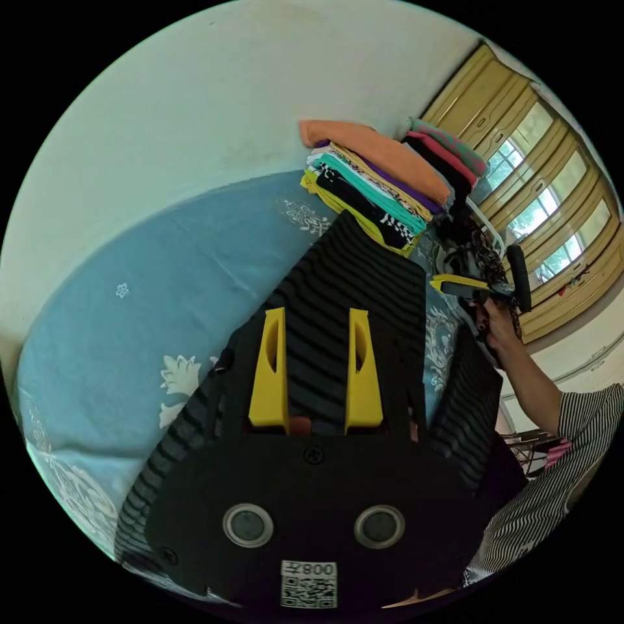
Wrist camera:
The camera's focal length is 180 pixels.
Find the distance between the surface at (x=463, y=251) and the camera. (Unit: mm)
612 millimetres
